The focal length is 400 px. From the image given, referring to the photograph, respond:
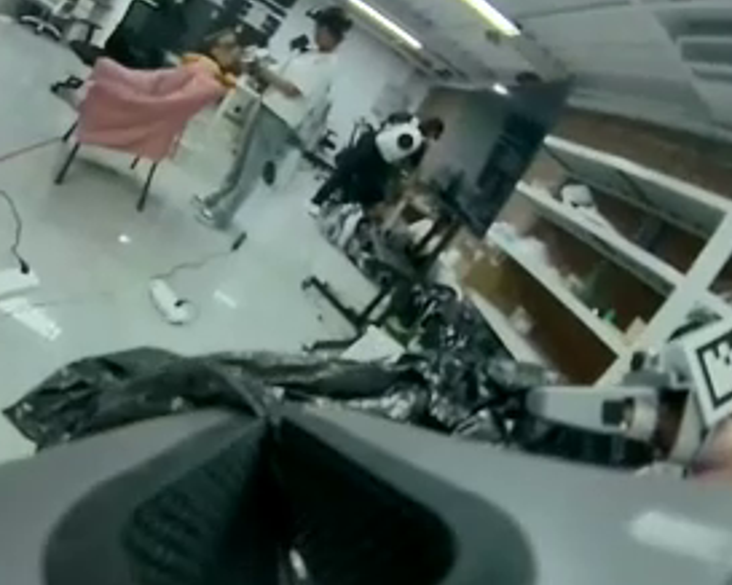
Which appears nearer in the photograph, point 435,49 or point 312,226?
point 312,226

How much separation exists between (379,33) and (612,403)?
526.0 cm

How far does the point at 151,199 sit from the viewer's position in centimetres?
226.4

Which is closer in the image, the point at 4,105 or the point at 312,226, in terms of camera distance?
the point at 4,105

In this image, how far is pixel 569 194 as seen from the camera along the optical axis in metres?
2.823

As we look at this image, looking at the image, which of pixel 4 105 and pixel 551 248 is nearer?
pixel 4 105

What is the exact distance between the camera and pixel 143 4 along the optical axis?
2.623 meters

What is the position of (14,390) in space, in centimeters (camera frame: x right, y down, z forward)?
(-96.4, 33.2, 89.1)

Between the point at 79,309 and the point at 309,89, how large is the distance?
1.783 m

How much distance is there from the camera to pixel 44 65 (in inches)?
104.60

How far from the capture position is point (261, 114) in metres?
2.247

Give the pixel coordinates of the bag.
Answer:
(210,390)

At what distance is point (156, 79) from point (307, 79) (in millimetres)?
972

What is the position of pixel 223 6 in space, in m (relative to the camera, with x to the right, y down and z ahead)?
(-1.619, -3.474, 3.927)

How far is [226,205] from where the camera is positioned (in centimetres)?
256.5

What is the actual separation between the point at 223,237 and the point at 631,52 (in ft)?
12.282

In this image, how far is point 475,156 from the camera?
6.700 feet

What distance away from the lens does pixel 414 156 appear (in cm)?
418.4
